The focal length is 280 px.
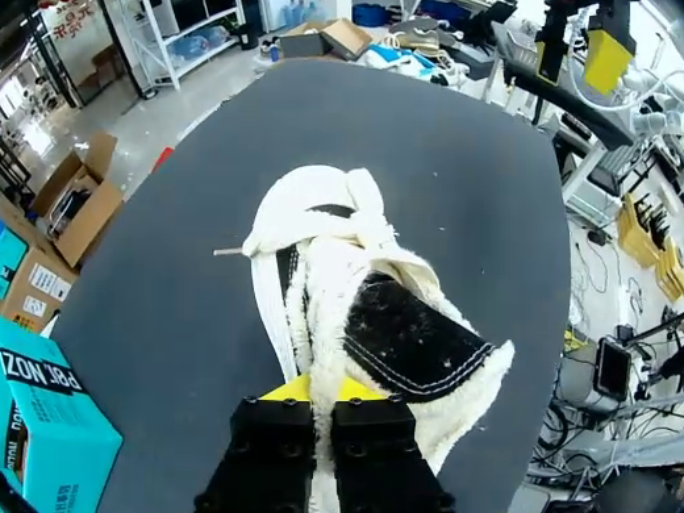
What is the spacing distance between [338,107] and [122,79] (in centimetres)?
383.8

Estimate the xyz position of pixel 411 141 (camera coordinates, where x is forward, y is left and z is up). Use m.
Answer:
(0.412, -0.112, 0.186)

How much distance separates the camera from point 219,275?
303 millimetres

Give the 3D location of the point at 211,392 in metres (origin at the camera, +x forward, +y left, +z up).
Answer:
(0.241, 0.135, -0.141)

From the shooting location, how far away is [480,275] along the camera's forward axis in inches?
11.89

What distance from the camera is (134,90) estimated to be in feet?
7.258

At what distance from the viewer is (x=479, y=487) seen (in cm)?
18.8

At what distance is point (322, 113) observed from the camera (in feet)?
1.478

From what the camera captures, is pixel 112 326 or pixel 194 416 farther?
pixel 112 326

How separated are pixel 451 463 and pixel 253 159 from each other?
0.473 metres

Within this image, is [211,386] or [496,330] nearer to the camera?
[211,386]

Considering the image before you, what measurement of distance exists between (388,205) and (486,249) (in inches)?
5.39

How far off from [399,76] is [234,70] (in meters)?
2.492

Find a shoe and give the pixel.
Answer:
(336, 246)

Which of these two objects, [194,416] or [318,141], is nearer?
[194,416]

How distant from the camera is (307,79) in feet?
1.731

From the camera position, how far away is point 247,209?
34.8 cm

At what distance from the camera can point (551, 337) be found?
0.263 meters
